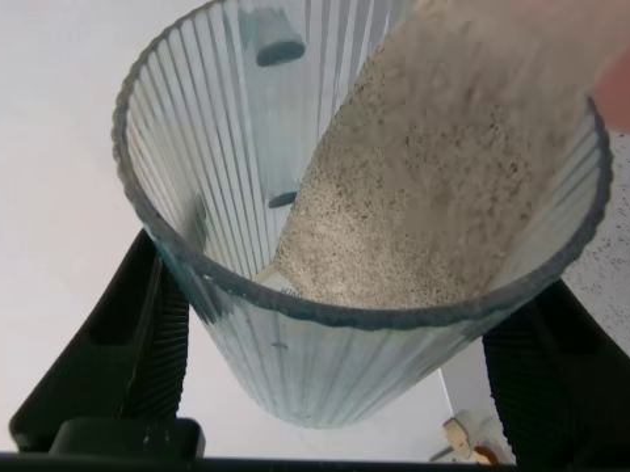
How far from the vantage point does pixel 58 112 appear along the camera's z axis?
354 millimetres

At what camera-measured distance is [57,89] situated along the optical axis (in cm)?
34.4

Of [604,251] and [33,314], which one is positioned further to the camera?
[33,314]

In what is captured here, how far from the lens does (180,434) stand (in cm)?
5.8

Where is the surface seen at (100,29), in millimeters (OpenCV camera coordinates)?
(-171, -165, 326)

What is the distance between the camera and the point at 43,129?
14.11 inches

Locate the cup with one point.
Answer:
[314,342]

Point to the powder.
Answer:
(432, 184)

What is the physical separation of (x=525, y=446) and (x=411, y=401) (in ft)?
2.938

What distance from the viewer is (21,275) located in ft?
1.415

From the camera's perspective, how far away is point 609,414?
6.9cm

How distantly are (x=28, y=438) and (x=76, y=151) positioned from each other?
1.239ft

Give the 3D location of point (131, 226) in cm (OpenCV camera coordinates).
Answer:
(-19.3, -1.0, 43.7)

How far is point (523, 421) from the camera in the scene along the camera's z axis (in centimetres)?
8.7

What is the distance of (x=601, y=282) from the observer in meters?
0.287

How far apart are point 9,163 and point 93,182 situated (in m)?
0.071

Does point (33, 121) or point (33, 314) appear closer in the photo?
point (33, 121)

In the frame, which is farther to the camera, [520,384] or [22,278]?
[22,278]

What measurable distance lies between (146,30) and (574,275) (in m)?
0.379
